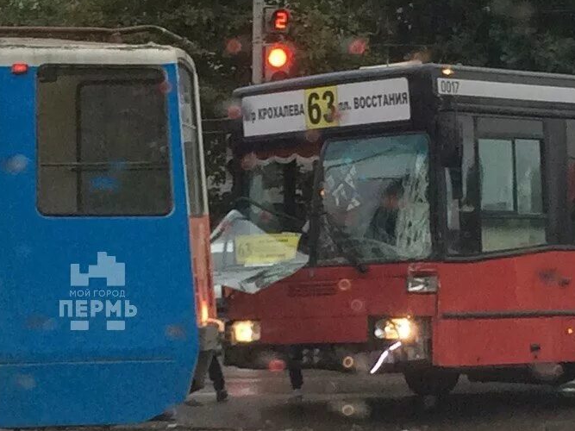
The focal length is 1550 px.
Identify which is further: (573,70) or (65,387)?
(573,70)

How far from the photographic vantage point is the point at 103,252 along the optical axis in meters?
10.1

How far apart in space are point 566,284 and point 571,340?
1.47 feet

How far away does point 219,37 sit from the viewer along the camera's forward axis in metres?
20.1

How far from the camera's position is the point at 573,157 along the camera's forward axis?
12746 mm

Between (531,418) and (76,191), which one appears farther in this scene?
(531,418)

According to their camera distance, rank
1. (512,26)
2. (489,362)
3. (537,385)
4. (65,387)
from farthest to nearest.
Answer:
1. (512,26)
2. (537,385)
3. (489,362)
4. (65,387)

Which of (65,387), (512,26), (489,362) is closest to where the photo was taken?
(65,387)

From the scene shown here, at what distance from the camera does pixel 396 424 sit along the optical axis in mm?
12347

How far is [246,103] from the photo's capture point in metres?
12.8

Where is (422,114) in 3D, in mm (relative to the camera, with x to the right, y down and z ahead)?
(1020, -763, 11661)

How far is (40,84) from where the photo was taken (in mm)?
10163

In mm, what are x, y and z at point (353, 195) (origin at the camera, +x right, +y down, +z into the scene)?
(510, -156, 11882)

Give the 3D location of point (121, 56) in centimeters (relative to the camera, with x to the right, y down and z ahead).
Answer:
(-109, -104, 1016)

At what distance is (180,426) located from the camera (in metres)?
12.2

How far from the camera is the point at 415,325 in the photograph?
11.5m

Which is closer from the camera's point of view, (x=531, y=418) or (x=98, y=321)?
(x=98, y=321)

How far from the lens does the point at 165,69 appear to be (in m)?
10.2

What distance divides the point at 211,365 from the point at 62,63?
7.93ft

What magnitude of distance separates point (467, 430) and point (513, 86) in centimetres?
274

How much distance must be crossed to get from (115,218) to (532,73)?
4.19m

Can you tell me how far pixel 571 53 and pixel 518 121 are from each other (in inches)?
366

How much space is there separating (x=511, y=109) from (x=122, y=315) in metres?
3.88
